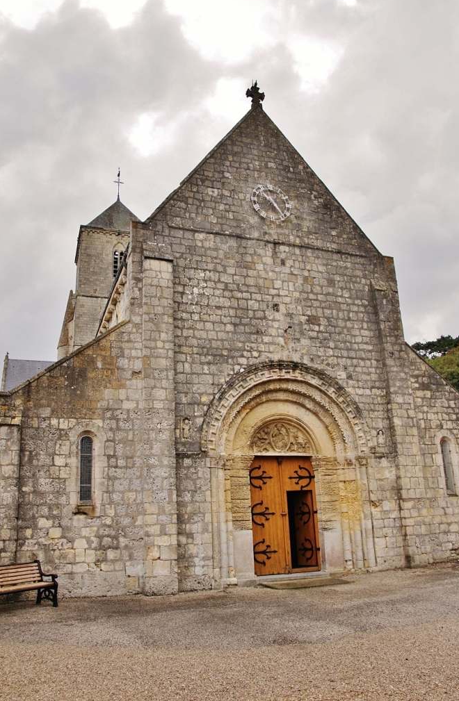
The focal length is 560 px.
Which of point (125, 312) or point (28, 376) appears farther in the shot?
point (28, 376)

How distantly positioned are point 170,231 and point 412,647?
922 cm

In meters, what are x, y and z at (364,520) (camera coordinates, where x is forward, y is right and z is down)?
(12.55, 3.00, 3.78)

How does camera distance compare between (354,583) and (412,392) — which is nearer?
(354,583)

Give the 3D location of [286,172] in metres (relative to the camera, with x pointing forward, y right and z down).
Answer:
(14.21, 1.44, -4.51)

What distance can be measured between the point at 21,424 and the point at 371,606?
21.8 ft

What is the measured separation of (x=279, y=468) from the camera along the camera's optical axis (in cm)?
1275

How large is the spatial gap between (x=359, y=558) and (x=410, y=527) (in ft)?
4.88

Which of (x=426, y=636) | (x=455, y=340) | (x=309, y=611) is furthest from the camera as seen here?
(x=455, y=340)

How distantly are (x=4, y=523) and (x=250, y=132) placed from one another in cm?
1047

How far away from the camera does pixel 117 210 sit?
1259 inches

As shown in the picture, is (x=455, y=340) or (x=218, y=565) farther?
(x=455, y=340)

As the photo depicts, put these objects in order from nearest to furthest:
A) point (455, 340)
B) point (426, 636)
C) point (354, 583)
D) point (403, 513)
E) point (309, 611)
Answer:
point (426, 636), point (309, 611), point (354, 583), point (403, 513), point (455, 340)

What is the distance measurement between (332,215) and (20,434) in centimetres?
922

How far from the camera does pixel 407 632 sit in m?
6.61

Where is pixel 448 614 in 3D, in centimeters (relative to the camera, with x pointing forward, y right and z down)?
(759, 293, 354)

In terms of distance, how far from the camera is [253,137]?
1406 centimetres

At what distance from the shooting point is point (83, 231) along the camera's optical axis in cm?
2953

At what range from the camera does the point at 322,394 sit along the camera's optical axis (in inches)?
512

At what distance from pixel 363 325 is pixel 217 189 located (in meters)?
4.87

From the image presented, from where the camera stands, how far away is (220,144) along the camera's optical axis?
13558mm

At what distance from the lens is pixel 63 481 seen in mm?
10346

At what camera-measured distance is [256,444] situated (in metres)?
12.6
